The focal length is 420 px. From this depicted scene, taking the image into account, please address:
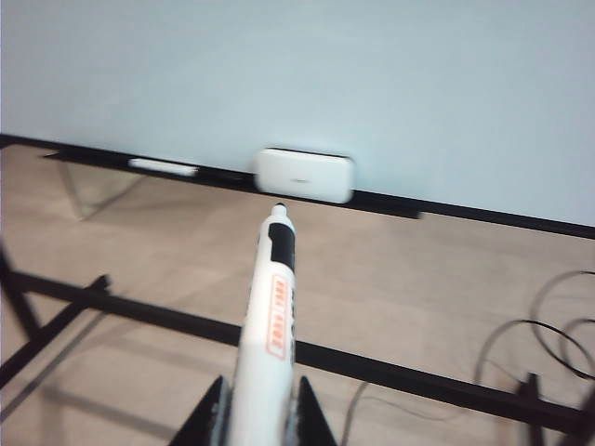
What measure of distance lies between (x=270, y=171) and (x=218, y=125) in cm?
10.0

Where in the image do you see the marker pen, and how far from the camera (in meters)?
[269, 315], 0.112 meters

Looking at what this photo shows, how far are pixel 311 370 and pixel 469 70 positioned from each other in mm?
906

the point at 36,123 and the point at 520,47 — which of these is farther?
the point at 36,123

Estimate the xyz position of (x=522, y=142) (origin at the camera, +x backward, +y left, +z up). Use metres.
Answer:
(-0.459, -0.237, 0.085)

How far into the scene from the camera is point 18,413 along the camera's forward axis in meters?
1.056

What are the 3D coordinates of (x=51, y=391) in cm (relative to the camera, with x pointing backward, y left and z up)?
(-111.0, 65.8, -44.6)

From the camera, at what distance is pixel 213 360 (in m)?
1.177

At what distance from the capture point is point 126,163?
653 mm

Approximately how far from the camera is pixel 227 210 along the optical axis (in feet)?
6.010

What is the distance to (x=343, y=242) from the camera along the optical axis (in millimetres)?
1608

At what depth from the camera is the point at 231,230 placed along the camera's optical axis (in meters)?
1.702

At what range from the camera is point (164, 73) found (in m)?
0.567

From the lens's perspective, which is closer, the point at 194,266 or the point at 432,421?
the point at 432,421

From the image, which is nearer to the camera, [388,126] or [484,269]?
[388,126]

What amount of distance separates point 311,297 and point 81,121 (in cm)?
89.6

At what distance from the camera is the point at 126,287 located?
56.64 inches

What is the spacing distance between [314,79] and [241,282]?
3.396ft
